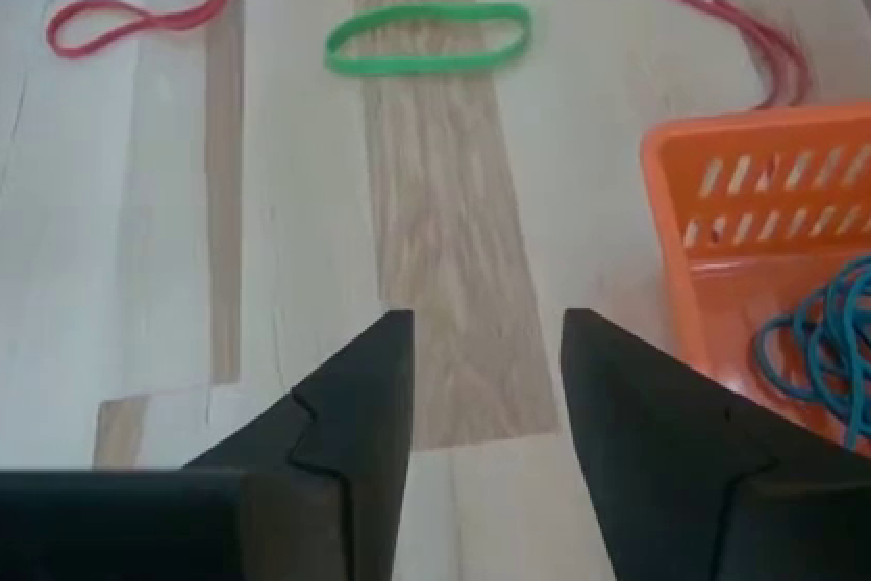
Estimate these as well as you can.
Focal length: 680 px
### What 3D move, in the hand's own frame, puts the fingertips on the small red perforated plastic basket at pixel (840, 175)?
Right 9.2 cm; up 0.7 cm; forward 6.5 cm

